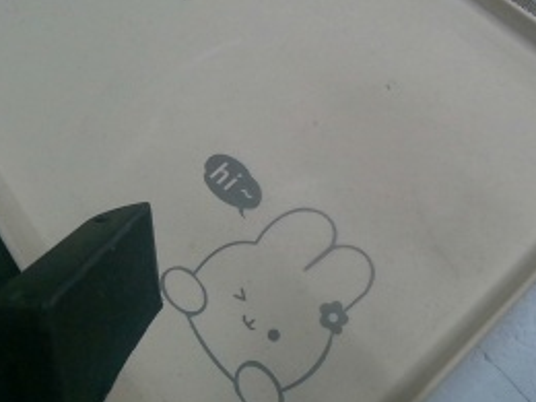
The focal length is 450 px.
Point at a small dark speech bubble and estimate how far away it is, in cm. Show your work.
Pixel: (231, 184)
Edge pixels: (218, 197), (245, 169)
Apparent size = sqrt((245 - 218)^2 + (197 - 169)^2) = 39 px
Physical size: about 1.8 cm
Depth = focal length * physical size / apparent size = 450 * 1.8 / 39 = 20.8 cm
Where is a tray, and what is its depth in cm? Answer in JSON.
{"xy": [357, 128], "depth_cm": 21.5}
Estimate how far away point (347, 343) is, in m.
0.169
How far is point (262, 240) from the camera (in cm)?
18.6
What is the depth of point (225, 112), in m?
0.215
